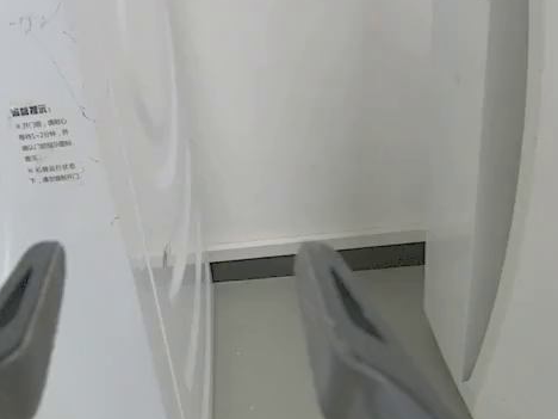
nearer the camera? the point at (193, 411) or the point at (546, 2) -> the point at (546, 2)
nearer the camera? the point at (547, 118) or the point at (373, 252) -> the point at (547, 118)
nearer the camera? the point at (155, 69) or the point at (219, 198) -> the point at (155, 69)
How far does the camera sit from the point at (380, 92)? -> 85.6 cm
